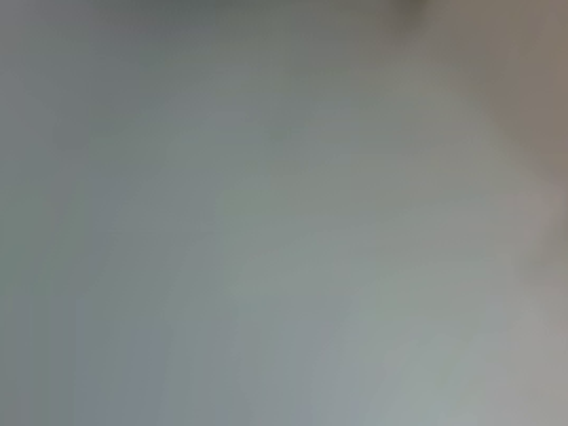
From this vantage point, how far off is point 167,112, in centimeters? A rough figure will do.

about 24 centimeters

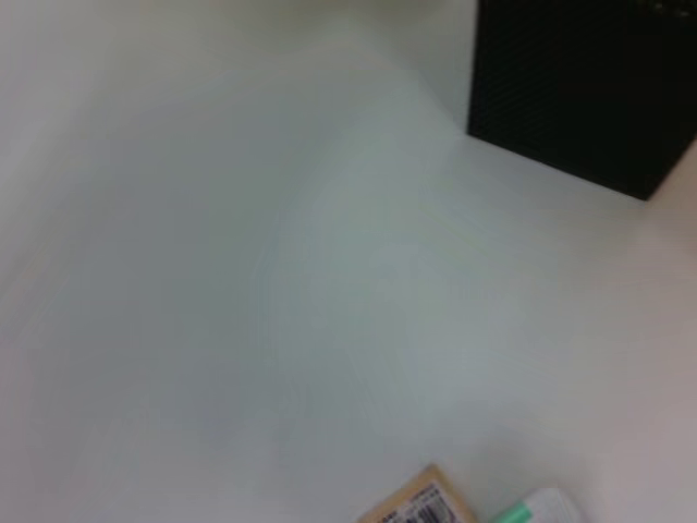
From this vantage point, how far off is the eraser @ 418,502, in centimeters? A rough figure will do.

about 22 centimeters

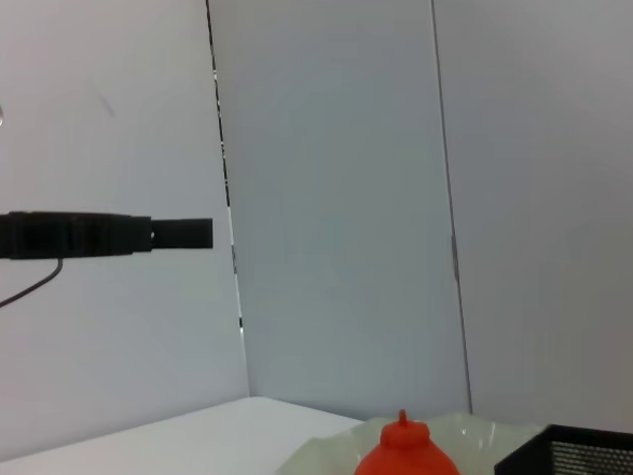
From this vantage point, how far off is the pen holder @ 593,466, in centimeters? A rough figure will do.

about 33 centimeters

